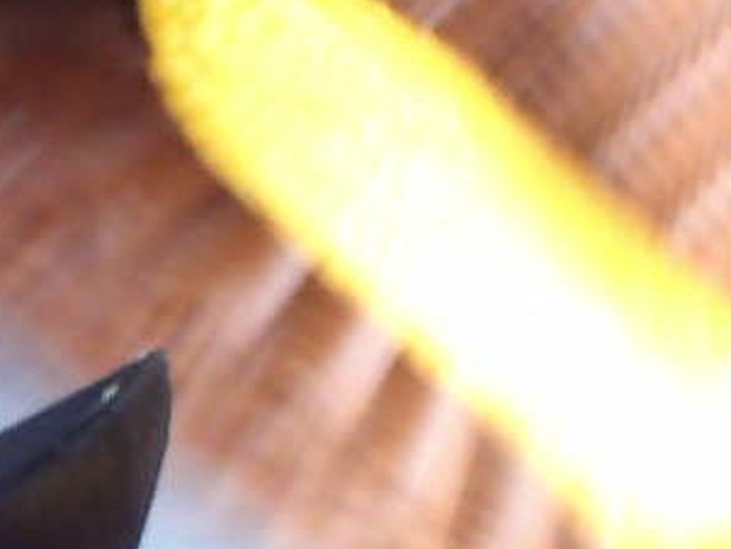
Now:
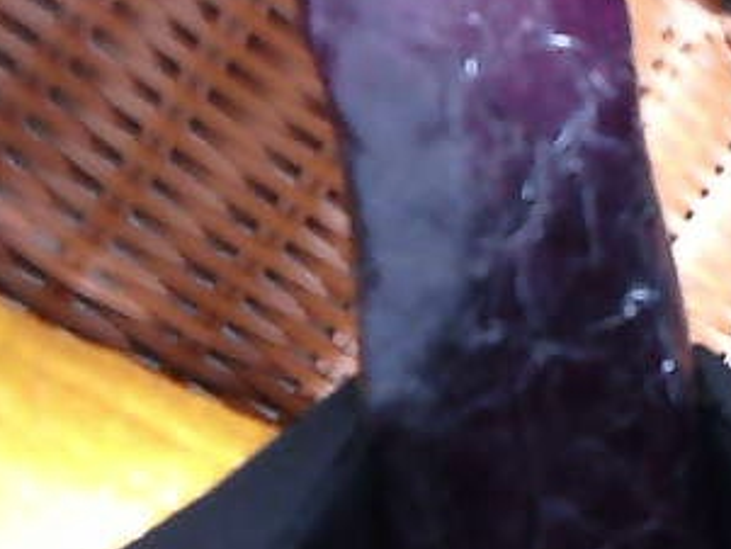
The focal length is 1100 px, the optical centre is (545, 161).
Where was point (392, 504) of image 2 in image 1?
on the gripper
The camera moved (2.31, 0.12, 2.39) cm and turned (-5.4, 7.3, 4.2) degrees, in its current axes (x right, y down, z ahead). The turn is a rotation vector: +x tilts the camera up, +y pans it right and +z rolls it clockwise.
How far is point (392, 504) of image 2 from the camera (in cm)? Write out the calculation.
Same point in image 1: it moves with the camera, so can't triangulate
Depth by eye ~ 9.2 cm
